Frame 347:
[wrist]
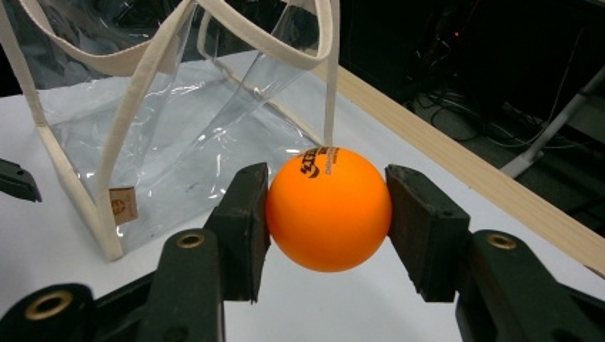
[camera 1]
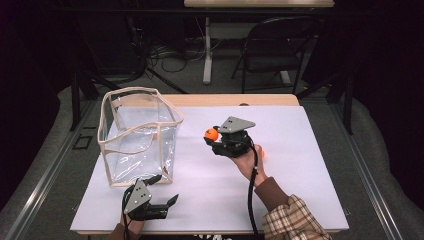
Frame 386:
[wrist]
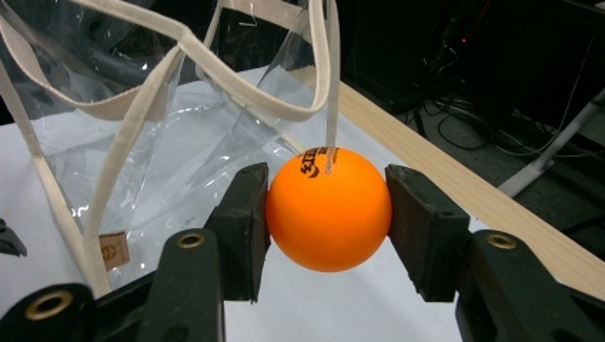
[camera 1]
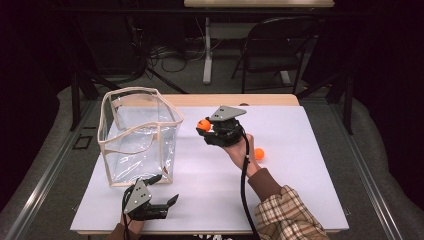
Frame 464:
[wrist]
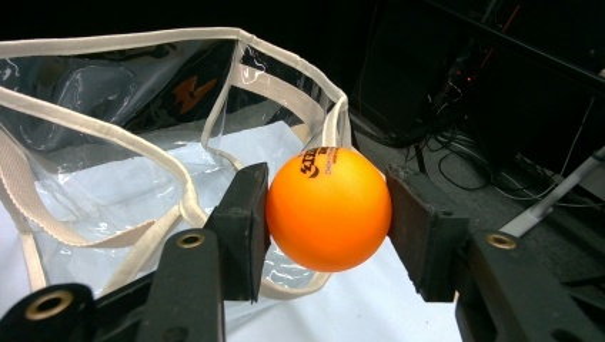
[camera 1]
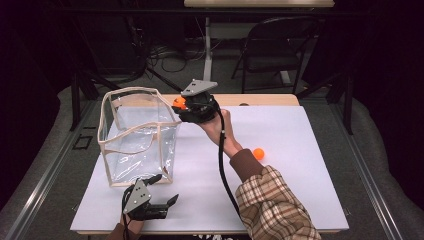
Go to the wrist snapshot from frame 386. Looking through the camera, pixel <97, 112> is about 20.3 cm away.
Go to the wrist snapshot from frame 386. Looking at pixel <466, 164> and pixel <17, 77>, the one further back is pixel <466, 164>.
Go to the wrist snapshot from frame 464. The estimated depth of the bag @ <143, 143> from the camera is 18.8 cm.
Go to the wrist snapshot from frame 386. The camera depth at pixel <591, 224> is 98.6 cm.
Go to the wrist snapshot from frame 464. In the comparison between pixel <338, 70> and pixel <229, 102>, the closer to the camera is pixel <229, 102>.
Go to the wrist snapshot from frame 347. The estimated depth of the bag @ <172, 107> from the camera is 39.4 cm.
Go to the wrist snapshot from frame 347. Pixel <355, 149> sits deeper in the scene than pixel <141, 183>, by 7.9 cm.
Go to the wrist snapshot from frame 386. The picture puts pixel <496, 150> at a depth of 150.5 cm.
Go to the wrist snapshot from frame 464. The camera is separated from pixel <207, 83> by 34.0 cm.
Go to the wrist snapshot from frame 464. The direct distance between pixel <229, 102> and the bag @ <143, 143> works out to 18.9 cm.
